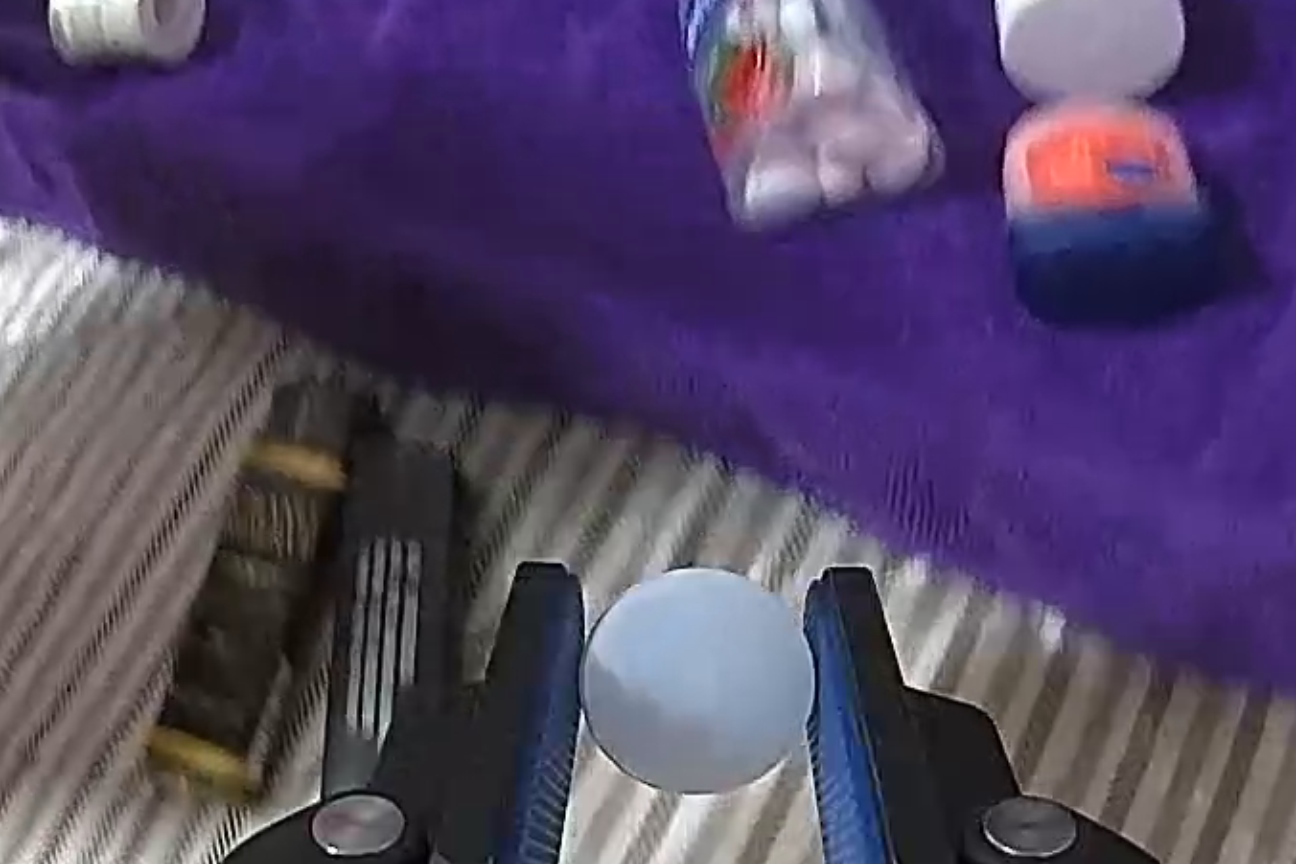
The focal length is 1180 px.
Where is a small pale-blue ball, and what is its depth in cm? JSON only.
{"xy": [700, 681], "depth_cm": 10.1}
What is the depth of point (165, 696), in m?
0.177
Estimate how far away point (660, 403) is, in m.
0.173
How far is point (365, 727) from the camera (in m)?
0.168
